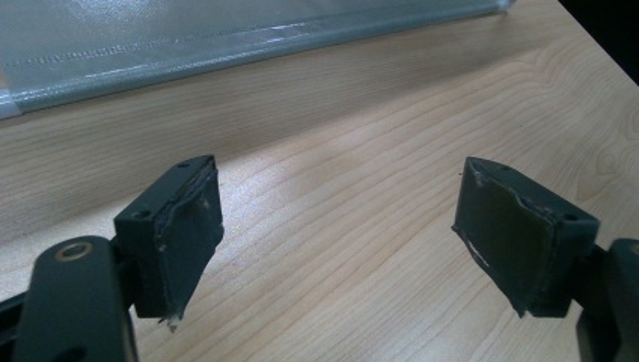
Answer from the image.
Compute the depth of the spot at <635, 162> in camera coordinates. Report lengths in inches. No need to be exact. Just the number. Answer: 13
i need the depth for the spot at <398, 122>
Report lengths in inches. No need to be exact. Just the number. Answer: 9
Next, the distance between the spot at <398, 122> and the spot at <534, 112>. Report lengths in inches. No need to be exact. Just the number. Answer: 6
Can you tell me which is farther away, the spot at <534, 112> or the spot at <303, 302>? Answer: spot at <534, 112>
How much extra distance from the camera does the spot at <559, 79> have compared with the spot at <427, 62>? Report lengths in inches. No need to be exact. Just the number. Answer: 3
depth of the spot at <473, 53>
Report lengths in inches. No need to be exact. Just the number. Answer: 12
How far apart, point to point, are the spot at <473, 53> and the spot at <303, 302>? Report lengths in inches. No need to be exact. Just the number. Answer: 11
